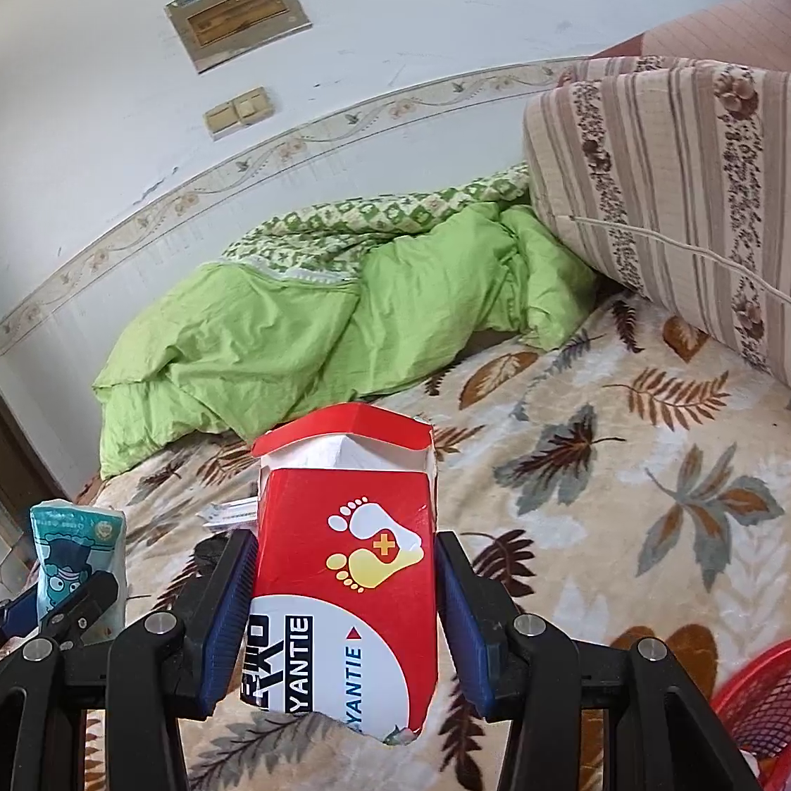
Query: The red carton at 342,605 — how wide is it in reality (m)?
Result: 0.043
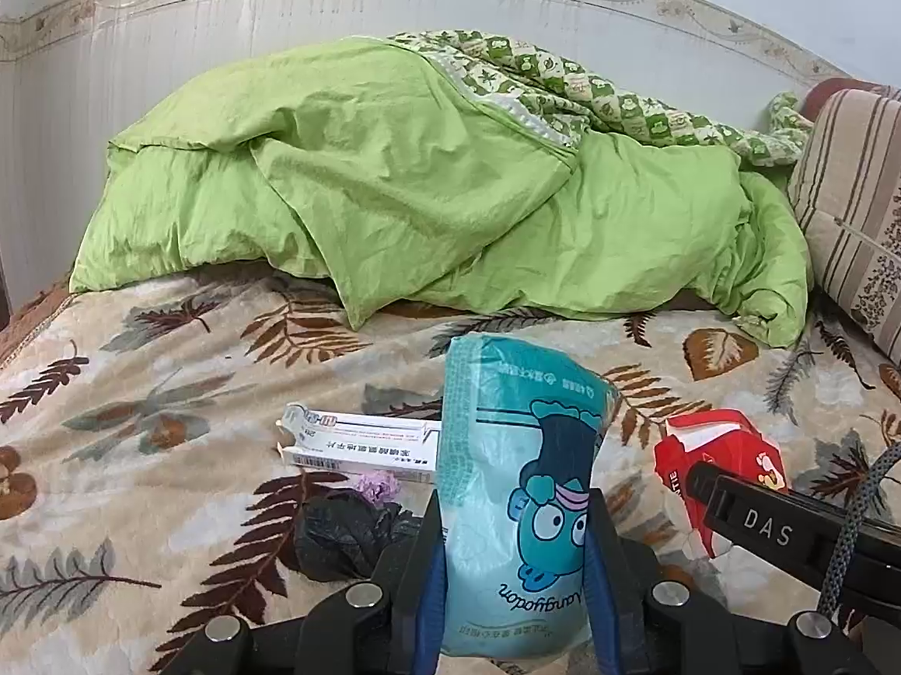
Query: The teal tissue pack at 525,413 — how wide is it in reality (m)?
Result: 0.033
